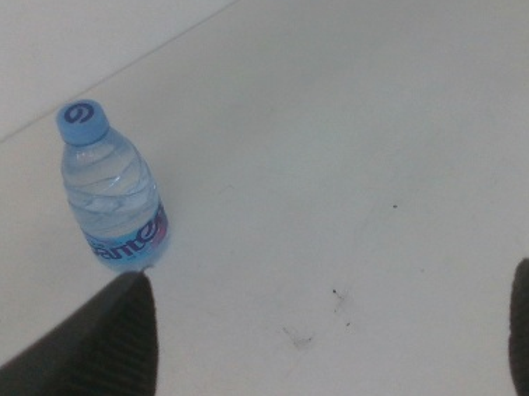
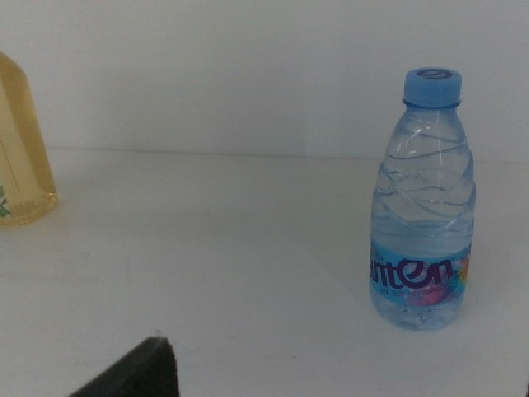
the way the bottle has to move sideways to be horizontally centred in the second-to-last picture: right.
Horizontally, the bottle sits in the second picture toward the right.
